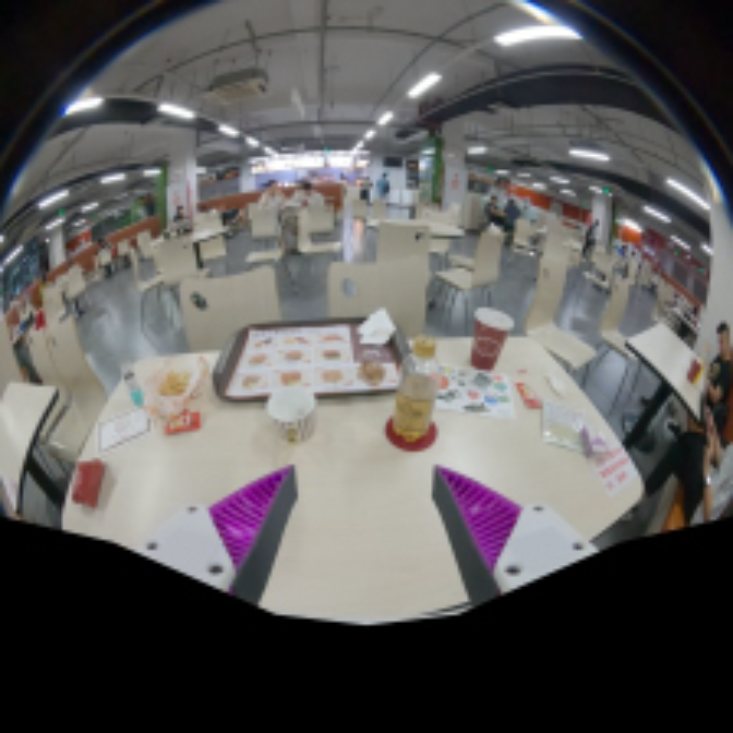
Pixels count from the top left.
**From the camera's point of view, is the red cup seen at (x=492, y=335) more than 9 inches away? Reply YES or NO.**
YES.

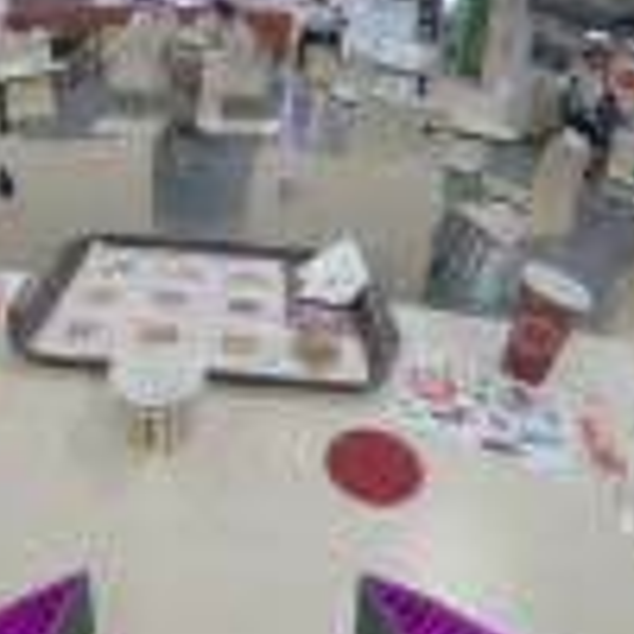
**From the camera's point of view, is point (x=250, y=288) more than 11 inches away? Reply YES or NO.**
YES.

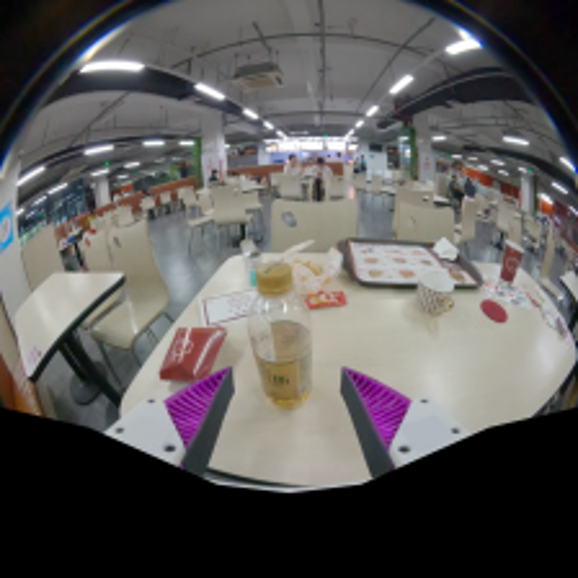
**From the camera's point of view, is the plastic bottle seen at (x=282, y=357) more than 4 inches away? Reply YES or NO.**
YES.

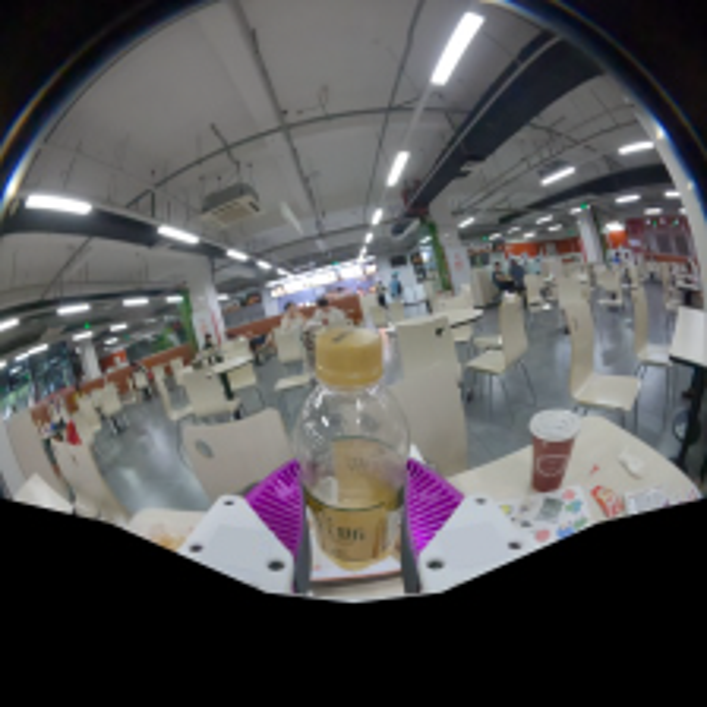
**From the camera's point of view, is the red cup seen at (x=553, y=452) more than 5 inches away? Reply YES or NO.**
YES.

